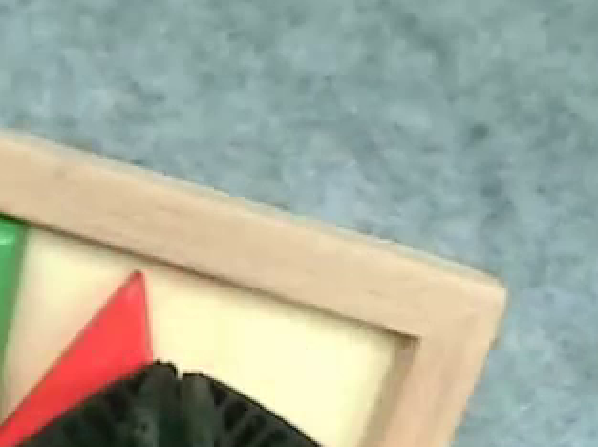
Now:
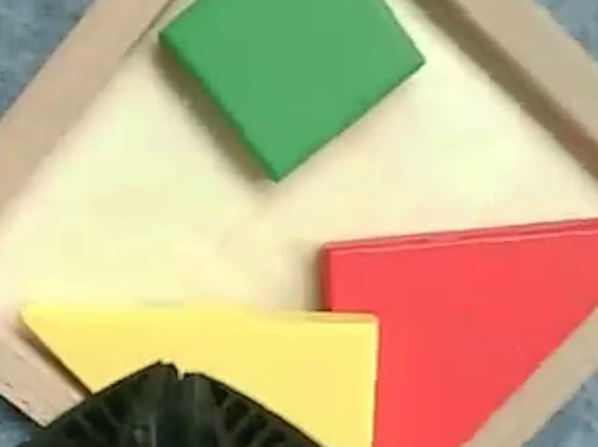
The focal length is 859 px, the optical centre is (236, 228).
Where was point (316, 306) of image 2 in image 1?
out of view
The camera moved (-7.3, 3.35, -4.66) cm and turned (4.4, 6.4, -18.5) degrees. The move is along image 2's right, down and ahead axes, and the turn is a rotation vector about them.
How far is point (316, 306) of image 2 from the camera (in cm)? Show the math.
In image 1: out of view, so can't triangulate
Depth by eye ≈ 17.3 cm
